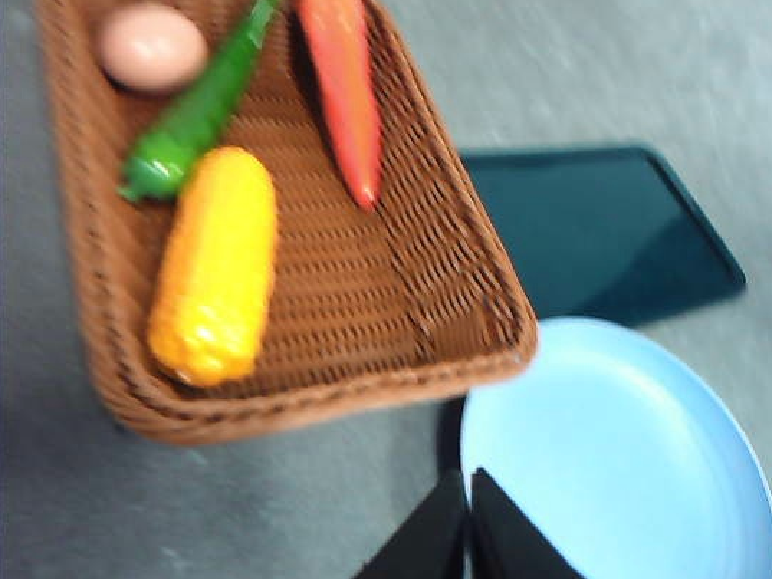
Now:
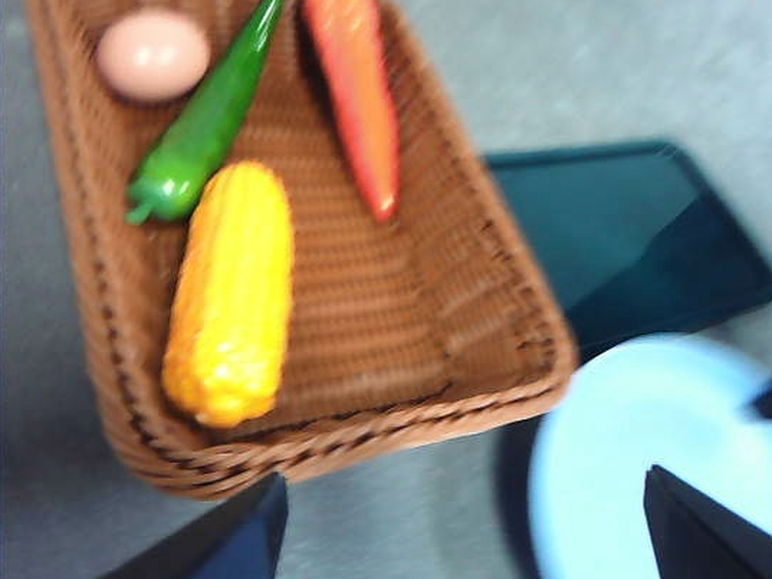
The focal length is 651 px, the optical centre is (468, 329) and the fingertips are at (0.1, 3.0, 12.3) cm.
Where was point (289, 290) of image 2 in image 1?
[271, 266]
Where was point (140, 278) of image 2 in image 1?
[130, 249]
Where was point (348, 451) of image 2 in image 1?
[319, 406]
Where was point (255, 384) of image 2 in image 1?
[234, 346]
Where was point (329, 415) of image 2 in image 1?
[307, 381]
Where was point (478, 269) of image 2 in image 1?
[452, 254]
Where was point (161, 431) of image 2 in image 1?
[145, 382]
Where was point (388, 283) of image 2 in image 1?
[368, 266]
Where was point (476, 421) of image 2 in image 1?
[441, 385]
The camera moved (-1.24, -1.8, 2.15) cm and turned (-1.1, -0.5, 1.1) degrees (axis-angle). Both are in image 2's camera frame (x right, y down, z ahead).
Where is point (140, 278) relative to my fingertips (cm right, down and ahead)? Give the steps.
In image 1: (130, 249)
Lens distortion: small
Corrected for the turn = (130, 249) rotated by (1.1, 0.5, -1.1) degrees = (135, 243)
Shift in y = 243 - 278 = -35 px
Pixels from centre = 243 - 329 = -86 px
Depth = (focal length * move down - pixels from centre * move ahead) / shift = (651 * (-1.8) - (-86) * 2.15) / (-35) = (-1171.8 - (-184.9)) / (-35) = -986.9 / (-35) = 28.2 cm
Right of the camera ≈ -14.0 cm
Down from the camera ≈ -2.2 cm
Offset = (right, down, depth) - fingertips = (-14.0, -2.2, 28.2) - (0.1, 3.0, 12.3) = (-14.1, -5.2, 15.9) cm
Between the fingers? no
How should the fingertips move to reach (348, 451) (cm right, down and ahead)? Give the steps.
In image 1: (319, 406)
Lens distortion: small
Corrected for the turn = (319, 406) rotated by (1.1, 0.5, -1.1) degrees = (327, 396)
Shift in y = 396 - 451 = -55 px
Pixels from centre = 396 - 329 = 67 px
Depth = (focal length * move down - pixels from centre * move ahead) / shift = (651 * (-1.8) - 67 * 2.15) / (-55) = (-1171.8 - 144.05) / (-55) = -1315.85 / (-55) = 23.9 cm
Right of the camera = (x - centre x) * depth / focal length = (348 - 468) * 23.9 / 651 = -4.4 cm
Down from the camera = (y - centre y) * depth / focal length = (451 - 329) * 23.9 / 651 = 4.5 cm
Offset = (right, down, depth) - fingertips = (-4.4, 4.5, 23.9) - (0.1, 3.0, 12.3) = (-4.5, 1.5, 11.6) cm
Between the fingers? no
